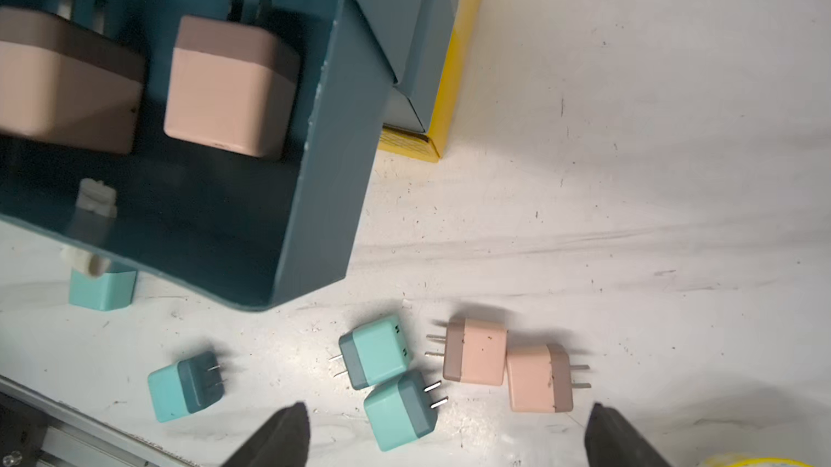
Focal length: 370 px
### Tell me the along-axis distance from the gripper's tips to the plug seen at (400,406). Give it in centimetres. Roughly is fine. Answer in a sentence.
The plug seen at (400,406) lies ahead of the gripper tips, along the gripper axis, by 13 centimetres.

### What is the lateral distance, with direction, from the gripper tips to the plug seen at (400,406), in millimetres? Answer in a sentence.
With respect to the gripper tips, the lateral displacement of the plug seen at (400,406) is 37 millimetres to the left.

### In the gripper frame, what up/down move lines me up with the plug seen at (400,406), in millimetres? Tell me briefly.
It's 156 millimetres down.

